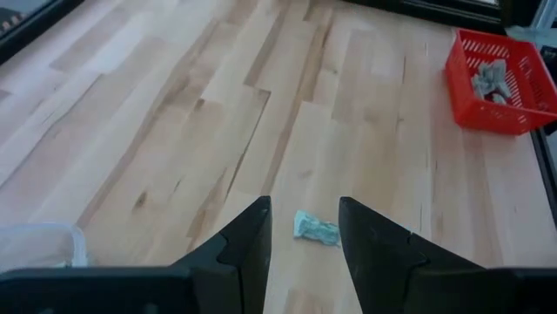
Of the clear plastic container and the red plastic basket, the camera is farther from the red plastic basket.
